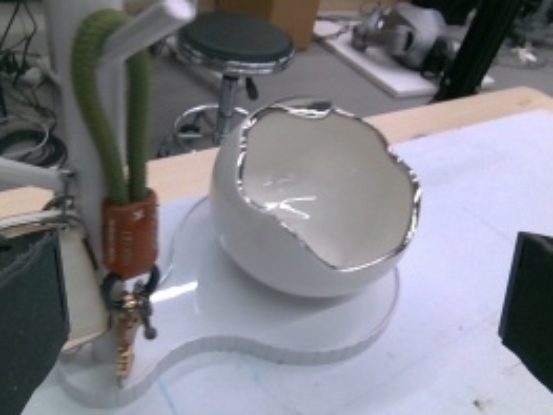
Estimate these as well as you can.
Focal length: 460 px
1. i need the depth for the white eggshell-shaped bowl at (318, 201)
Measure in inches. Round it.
approximately 13 in
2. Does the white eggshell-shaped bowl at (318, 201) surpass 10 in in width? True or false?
false
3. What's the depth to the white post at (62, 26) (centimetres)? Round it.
approximately 13 cm
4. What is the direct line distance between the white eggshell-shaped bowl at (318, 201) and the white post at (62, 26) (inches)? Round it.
approximately 9 in
